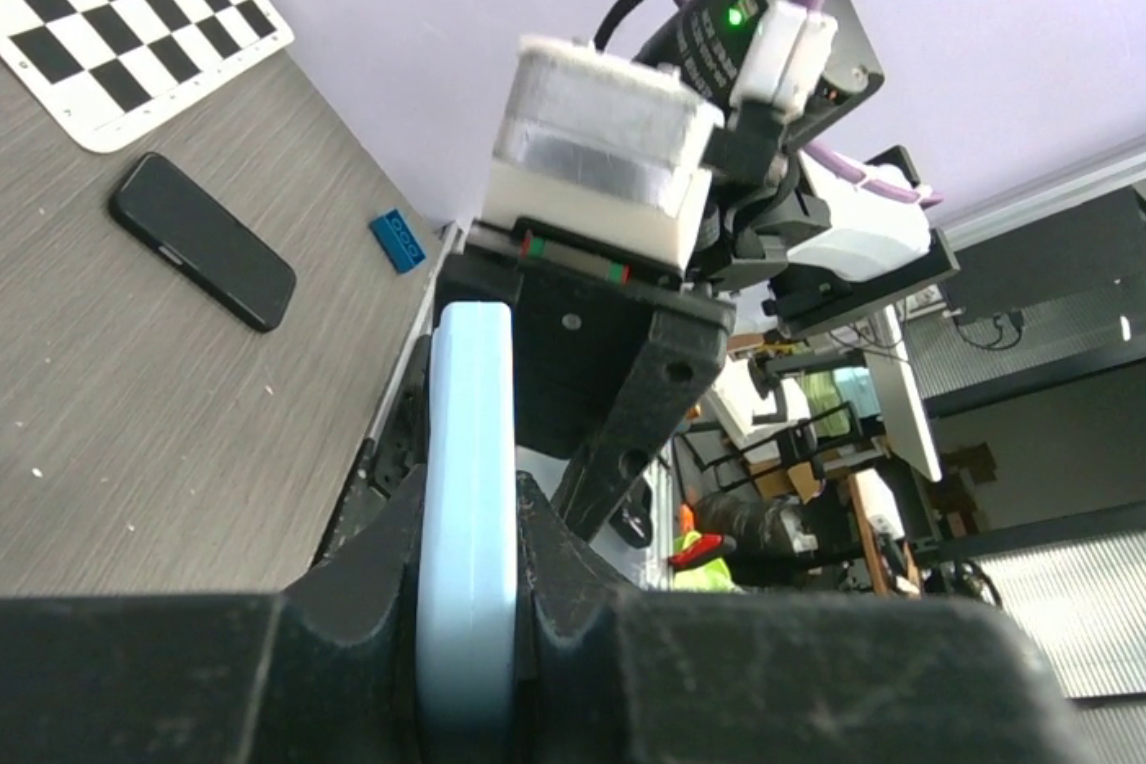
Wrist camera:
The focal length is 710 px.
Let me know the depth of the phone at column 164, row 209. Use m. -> 0.518 meters.
